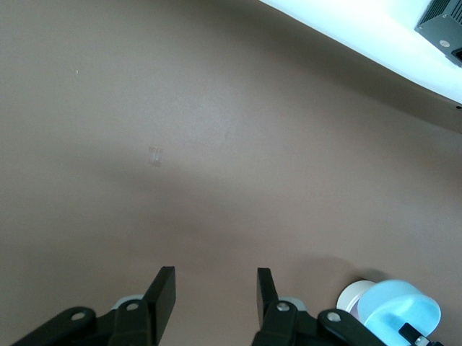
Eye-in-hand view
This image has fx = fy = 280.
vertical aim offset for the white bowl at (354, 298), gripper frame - Down: 7 inches
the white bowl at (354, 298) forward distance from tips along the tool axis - 12 inches
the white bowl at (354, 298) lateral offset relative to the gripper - Right: 8 inches
